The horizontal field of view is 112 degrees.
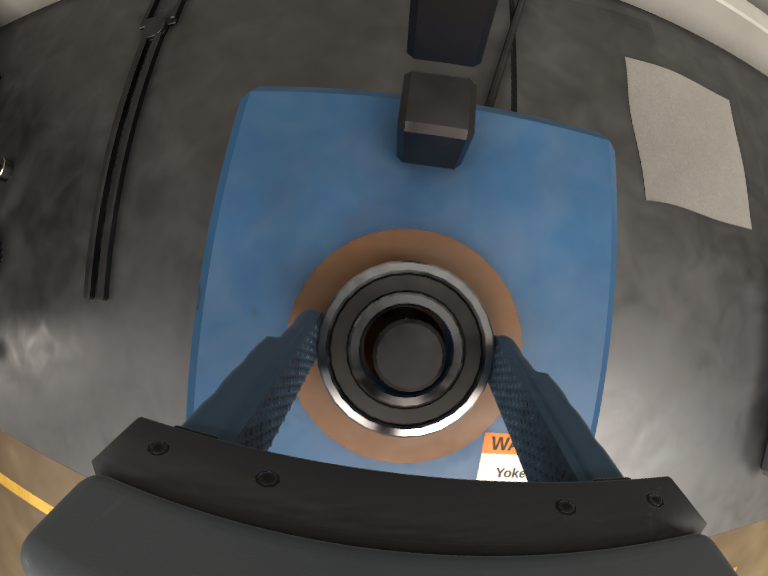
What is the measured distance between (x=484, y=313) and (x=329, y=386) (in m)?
0.086

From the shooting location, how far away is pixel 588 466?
0.093m

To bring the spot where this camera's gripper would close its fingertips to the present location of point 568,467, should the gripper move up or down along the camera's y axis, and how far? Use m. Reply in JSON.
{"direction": "down", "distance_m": 0.021}

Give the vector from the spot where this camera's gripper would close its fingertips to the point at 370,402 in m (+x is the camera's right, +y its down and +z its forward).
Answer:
(-0.018, 0.027, -0.014)

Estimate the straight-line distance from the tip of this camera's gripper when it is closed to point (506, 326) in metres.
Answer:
0.063

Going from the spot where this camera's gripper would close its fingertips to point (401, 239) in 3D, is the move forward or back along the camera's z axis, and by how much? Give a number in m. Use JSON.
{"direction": "forward", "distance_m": 0.022}

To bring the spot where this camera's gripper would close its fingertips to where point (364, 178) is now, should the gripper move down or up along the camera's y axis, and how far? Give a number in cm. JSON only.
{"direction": "up", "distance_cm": 9.7}

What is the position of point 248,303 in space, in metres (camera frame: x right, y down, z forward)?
(-0.082, 0.009, 0.230)

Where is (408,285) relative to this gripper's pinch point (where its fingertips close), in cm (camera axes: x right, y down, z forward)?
(0.1, -3.1, -1.0)

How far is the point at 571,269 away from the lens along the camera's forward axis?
8.97 inches

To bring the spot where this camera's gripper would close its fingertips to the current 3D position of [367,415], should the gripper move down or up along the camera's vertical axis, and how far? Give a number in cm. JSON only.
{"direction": "down", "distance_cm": 3.5}

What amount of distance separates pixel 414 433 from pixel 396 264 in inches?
3.36

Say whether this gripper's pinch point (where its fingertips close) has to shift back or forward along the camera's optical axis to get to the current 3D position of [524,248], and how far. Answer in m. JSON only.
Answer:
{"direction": "forward", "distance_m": 0.024}

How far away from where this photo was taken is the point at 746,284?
0.313 metres

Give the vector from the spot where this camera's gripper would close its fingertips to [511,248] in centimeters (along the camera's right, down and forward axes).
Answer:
(6.6, -5.4, 2.4)

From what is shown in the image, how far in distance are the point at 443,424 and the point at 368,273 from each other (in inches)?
3.34

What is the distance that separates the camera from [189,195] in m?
0.329

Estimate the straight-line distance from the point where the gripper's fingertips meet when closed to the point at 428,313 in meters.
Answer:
0.020

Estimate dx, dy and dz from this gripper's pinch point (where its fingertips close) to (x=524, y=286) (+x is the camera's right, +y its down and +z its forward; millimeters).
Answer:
(73, -31, 22)

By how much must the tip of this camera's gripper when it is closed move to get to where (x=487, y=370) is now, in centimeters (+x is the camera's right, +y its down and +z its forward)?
(4.0, 1.2, -1.6)
